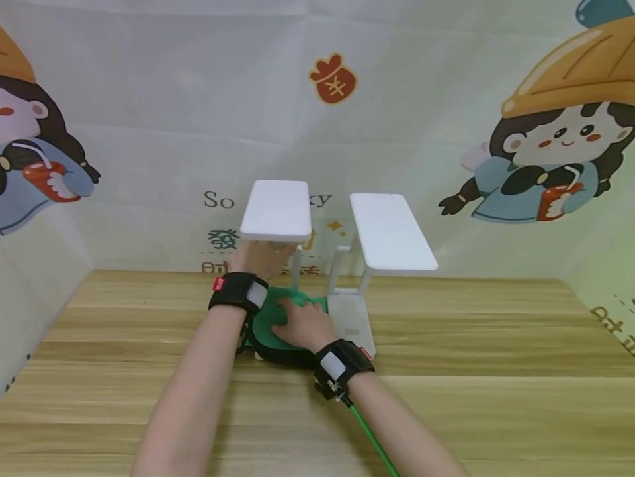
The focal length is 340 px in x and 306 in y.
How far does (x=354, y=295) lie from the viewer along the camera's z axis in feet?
2.12

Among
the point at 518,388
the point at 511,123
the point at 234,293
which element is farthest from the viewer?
the point at 518,388

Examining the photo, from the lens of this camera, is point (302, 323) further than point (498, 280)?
No

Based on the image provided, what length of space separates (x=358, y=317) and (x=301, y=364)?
141 millimetres

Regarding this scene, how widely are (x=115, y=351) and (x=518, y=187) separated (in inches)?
28.66

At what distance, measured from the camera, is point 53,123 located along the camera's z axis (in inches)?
18.32

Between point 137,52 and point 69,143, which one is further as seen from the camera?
point 69,143

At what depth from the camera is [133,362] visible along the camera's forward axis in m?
0.52

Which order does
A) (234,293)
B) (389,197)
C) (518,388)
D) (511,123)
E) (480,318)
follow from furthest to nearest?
(480,318)
(518,388)
(511,123)
(389,197)
(234,293)

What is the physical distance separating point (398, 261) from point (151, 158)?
0.41 metres

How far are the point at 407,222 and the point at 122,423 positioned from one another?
47.5 centimetres

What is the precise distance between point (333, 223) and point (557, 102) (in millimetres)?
365

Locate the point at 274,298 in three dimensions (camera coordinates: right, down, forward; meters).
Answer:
(-0.074, 0.116, 0.592)

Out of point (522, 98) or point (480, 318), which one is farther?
point (480, 318)

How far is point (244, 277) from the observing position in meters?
0.42

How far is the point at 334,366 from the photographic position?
1.416 ft

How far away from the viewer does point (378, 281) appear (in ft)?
2.29

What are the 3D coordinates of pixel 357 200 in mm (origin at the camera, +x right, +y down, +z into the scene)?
(49, -53, 436)

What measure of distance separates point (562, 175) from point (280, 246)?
1.543 feet

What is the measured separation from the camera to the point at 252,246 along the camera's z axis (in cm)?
50.6

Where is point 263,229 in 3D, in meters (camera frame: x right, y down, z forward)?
(-0.055, -0.011, 0.346)

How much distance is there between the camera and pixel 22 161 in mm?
487

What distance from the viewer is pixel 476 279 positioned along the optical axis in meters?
0.74
